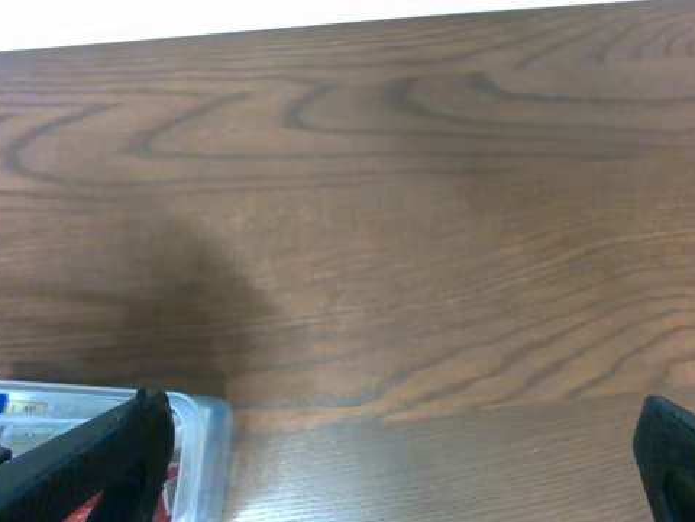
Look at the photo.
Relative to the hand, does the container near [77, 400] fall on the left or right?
Left, no doubt.

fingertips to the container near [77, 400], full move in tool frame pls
Shift 22.4 cm left, 14.9 cm down and 17.6 cm forward.

